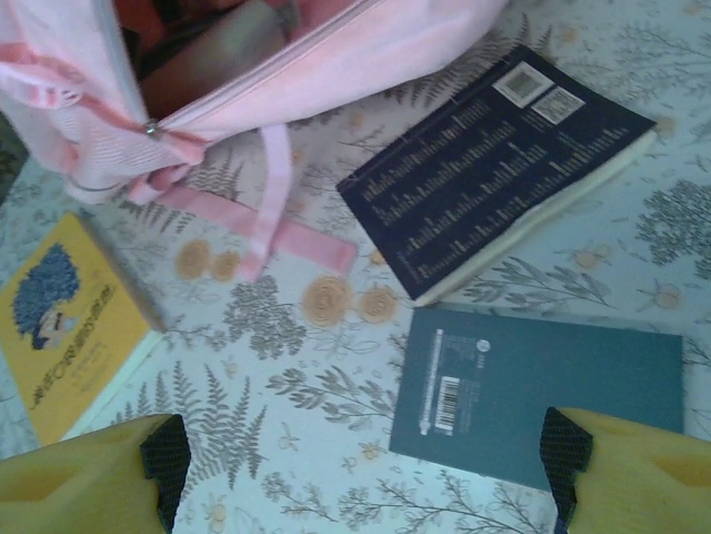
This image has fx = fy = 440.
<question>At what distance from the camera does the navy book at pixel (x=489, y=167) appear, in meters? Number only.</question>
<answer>0.306</answer>
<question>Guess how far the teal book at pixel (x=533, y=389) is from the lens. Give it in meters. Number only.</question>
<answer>0.242</answer>
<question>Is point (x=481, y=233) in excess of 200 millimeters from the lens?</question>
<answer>Yes</answer>
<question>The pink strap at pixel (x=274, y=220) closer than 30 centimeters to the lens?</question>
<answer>No</answer>
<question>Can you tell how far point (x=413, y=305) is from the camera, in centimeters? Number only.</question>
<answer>30.1</answer>
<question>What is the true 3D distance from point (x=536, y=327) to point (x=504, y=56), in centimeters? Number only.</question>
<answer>22.1</answer>
